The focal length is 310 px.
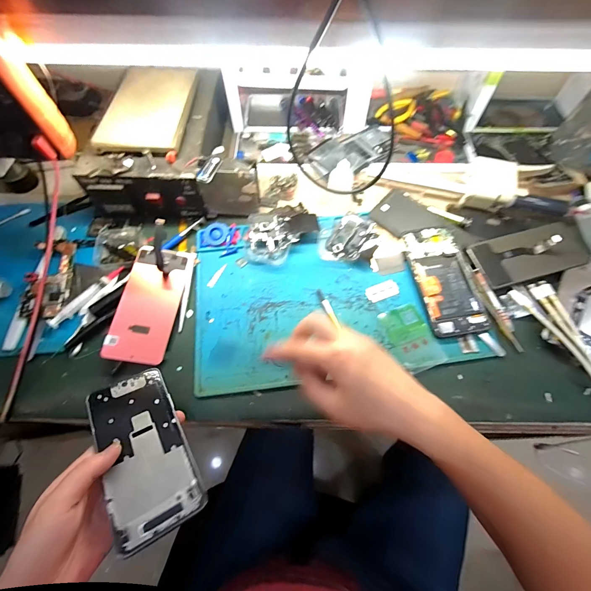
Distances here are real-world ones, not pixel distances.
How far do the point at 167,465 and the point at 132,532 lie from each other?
5.3 centimetres

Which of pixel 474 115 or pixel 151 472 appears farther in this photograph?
pixel 474 115

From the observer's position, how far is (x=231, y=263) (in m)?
0.444

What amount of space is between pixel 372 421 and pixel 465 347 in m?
0.203

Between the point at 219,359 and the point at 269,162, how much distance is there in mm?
363

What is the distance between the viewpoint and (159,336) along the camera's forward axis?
390mm

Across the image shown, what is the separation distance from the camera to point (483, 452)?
249 mm

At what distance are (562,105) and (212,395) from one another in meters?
0.819

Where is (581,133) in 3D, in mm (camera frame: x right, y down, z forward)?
(445, -253, 478)

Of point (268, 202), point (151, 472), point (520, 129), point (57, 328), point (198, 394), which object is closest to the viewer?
point (151, 472)

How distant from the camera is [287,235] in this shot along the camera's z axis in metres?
0.443

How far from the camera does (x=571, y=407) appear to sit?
0.358m

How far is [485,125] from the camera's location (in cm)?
58.3

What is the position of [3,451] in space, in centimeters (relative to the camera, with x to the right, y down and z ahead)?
(-97.7, 52.1, 102.7)

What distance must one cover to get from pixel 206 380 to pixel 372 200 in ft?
1.222

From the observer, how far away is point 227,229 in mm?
455

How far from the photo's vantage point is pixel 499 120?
582 mm

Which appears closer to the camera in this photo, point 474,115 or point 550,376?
point 550,376

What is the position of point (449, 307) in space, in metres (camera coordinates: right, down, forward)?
(0.200, 0.016, 0.400)

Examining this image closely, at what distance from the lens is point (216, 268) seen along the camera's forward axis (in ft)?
1.444

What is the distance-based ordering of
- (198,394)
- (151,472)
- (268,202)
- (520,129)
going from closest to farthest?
(151,472) → (198,394) → (268,202) → (520,129)

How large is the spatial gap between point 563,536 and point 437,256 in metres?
0.313

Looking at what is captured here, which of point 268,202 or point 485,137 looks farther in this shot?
point 485,137
